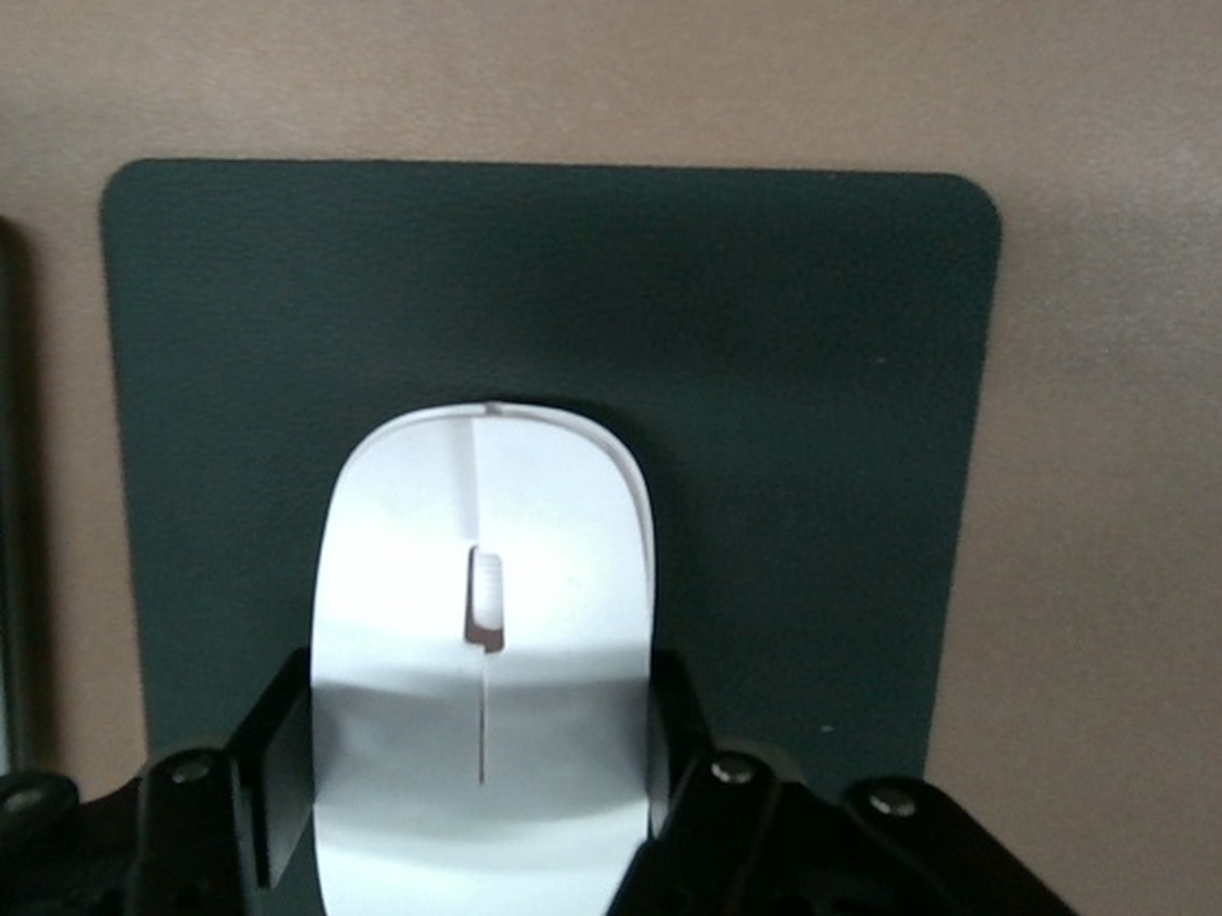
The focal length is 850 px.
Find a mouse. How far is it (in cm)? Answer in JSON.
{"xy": [484, 593], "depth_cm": 13.4}
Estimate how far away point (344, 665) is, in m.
0.136
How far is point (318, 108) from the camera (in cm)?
15.1
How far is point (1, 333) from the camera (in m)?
0.159
